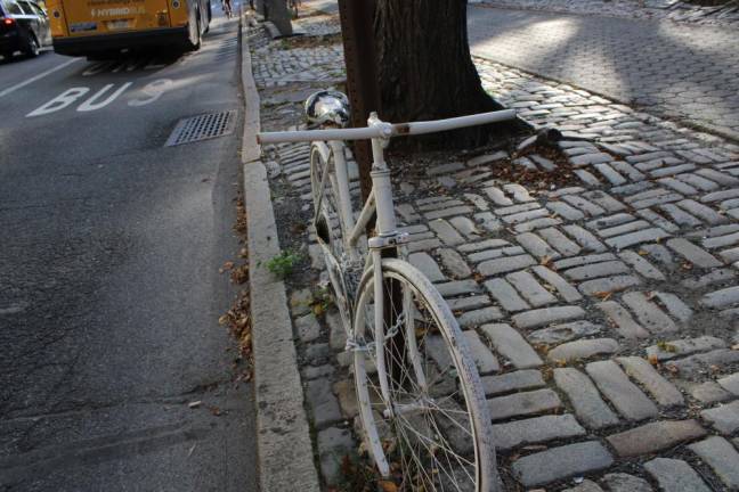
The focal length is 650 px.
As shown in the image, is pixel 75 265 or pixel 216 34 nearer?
pixel 75 265

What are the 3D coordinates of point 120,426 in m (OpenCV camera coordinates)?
(-1.17, 0.85, 3.05)

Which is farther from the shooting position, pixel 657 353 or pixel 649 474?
pixel 657 353

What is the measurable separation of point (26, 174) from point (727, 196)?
6696 mm

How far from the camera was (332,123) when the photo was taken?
287 cm

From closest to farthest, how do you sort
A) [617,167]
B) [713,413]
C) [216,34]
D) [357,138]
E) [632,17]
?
[357,138] → [713,413] → [617,167] → [632,17] → [216,34]

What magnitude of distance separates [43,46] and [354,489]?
2235 cm

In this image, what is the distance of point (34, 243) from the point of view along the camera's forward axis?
524 cm

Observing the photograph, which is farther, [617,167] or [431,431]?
[617,167]

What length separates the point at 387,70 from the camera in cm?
580

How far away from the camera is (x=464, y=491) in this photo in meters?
2.32

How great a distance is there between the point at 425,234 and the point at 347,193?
1.60m

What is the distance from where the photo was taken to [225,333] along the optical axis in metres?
3.78

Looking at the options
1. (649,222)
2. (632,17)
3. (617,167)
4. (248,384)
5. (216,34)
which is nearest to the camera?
(248,384)

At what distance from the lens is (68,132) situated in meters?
8.73

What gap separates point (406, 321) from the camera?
227 centimetres

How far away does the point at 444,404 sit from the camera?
2738mm

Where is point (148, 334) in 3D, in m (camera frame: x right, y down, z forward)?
(-1.30, 0.52, 3.83)

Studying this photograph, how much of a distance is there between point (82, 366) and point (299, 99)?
601 cm

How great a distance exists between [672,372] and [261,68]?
10460mm

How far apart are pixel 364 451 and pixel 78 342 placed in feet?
6.80

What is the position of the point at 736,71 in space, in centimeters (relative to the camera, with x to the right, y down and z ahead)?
(430, -205, 762)

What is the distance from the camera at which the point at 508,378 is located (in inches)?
113
